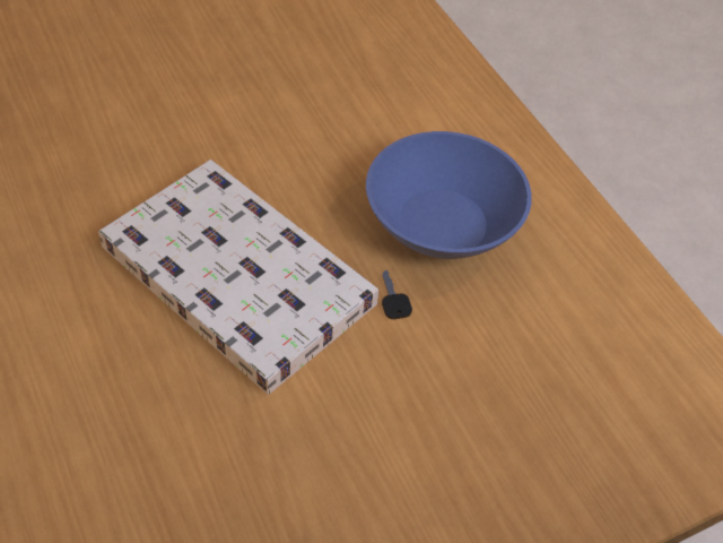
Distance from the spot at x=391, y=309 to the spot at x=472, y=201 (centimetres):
16.4
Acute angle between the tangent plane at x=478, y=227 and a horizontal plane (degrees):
0
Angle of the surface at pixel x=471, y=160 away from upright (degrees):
33
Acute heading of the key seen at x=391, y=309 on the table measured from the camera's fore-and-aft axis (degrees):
17
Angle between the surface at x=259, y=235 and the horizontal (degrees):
0
